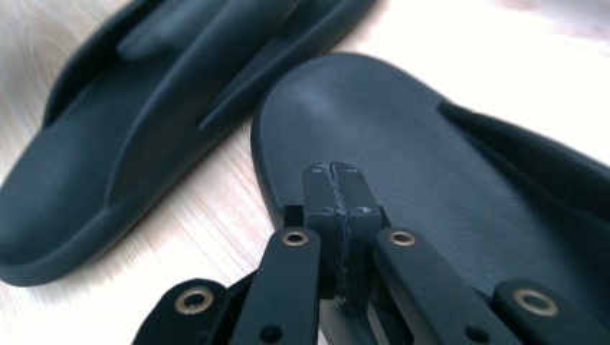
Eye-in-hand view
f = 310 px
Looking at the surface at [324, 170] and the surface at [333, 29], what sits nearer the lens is the surface at [324, 170].
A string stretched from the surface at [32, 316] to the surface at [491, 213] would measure 23.5 cm.
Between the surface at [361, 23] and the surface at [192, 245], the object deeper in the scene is the surface at [361, 23].
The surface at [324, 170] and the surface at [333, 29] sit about 10.8 cm from each other.
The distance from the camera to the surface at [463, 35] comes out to 16.7 cm.
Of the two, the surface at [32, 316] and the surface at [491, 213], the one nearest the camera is the surface at [491, 213].
